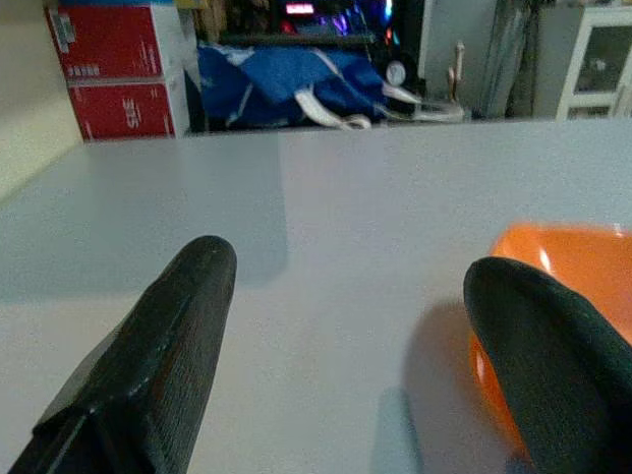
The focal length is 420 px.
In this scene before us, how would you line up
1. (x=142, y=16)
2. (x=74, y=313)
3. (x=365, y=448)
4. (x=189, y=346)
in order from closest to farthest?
1. (x=189, y=346)
2. (x=365, y=448)
3. (x=74, y=313)
4. (x=142, y=16)

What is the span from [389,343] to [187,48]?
0.751 metres

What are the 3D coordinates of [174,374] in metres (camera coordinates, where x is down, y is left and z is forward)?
(0.022, 0.022, 0.065)

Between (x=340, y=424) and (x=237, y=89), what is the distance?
27.16 inches

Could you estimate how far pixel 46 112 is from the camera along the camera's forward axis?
1.965 ft

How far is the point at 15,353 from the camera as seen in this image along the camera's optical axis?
0.901ft

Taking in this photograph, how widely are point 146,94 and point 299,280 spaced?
1.652 ft

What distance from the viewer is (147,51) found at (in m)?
0.642

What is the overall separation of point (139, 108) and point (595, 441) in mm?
743

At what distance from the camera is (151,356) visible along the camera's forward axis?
2.40 inches

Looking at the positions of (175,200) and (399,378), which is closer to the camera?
(399,378)

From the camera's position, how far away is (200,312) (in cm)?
7.7

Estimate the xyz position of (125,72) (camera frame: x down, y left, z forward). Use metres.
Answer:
(-0.258, 0.299, 0.652)

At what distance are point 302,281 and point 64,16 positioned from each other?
0.581 metres

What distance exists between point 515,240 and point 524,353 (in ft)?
0.713

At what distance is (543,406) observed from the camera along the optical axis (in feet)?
0.238

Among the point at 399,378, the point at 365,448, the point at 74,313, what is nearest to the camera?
the point at 365,448

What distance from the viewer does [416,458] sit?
0.665 feet

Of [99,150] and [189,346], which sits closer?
[189,346]

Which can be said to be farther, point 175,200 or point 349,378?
point 175,200

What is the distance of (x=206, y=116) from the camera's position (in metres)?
0.809

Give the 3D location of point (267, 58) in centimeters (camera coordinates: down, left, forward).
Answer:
(-33.2, 9.1, 77.1)

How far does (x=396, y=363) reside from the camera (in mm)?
256
